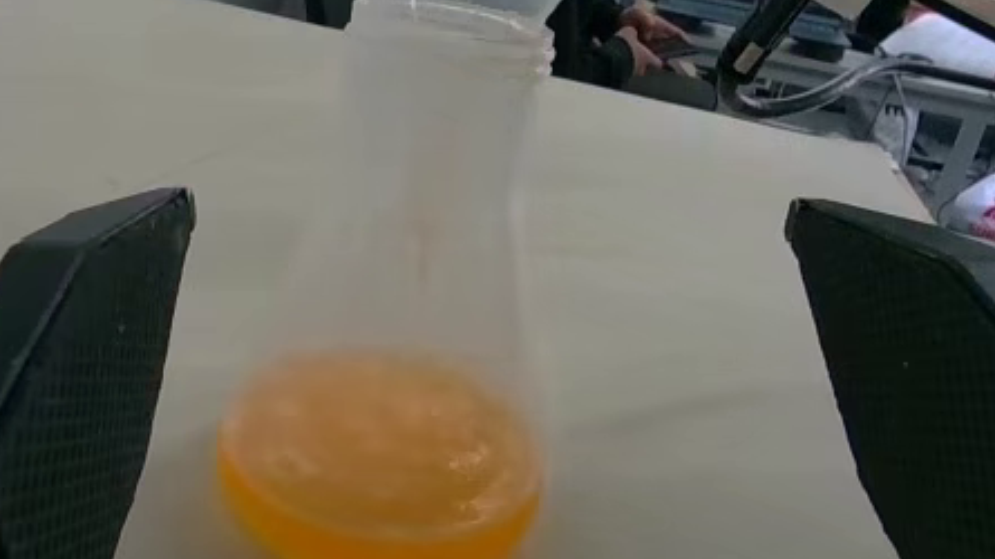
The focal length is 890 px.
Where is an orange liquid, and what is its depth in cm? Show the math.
Location: (374, 468)
Edges: (220, 472), (539, 472)
Size in pixels = 539 − 220 = 319 px
Actual size ≈ 8.3 cm
Depth = focal length × actual size ÷ size in pixels = 890 × 8.3 ÷ 319 = 23.2 cm
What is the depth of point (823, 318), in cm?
9.5
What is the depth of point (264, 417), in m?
0.238
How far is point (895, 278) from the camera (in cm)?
7.9
